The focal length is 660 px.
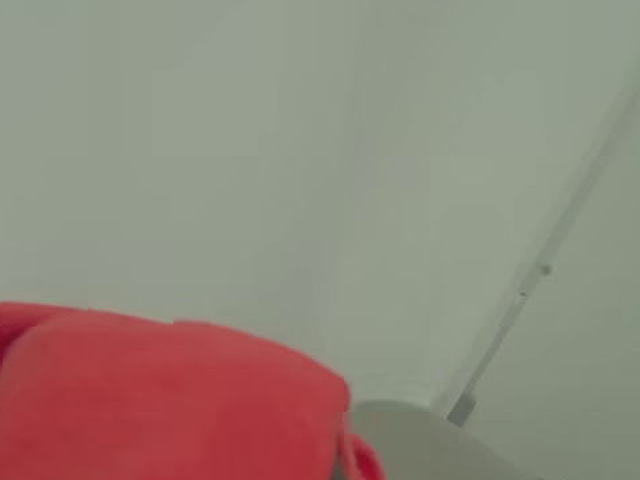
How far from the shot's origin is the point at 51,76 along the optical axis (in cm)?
47.9

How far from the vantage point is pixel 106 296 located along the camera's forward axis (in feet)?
1.972

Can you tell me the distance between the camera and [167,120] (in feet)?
1.840

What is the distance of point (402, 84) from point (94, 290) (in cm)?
38.5

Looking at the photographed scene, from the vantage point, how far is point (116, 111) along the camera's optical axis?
52.6 cm

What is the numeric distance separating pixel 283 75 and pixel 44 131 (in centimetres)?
22.5

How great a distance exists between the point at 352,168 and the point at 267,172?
117 millimetres

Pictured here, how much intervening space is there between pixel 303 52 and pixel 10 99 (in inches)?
10.46

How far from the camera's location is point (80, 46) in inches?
19.00

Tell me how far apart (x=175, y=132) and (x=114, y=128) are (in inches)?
2.31

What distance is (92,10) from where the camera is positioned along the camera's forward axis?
478mm

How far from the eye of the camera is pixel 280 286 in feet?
2.474

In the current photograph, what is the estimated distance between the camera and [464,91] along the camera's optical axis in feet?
2.674

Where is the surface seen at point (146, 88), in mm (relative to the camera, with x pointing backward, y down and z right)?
(-534, -119, -141)

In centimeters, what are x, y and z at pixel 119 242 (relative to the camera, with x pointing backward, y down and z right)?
(-58.5, 0.2, -18.4)

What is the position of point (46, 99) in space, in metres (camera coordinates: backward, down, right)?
(-0.483, -0.103, -0.203)

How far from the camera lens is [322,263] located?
78.6cm

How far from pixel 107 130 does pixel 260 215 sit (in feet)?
0.654
